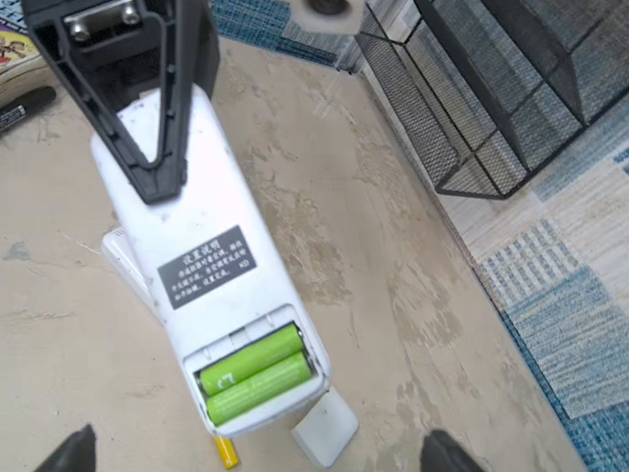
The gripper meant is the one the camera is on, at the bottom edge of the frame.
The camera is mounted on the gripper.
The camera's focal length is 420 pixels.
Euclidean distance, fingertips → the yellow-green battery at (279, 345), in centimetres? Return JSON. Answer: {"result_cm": 6.5}
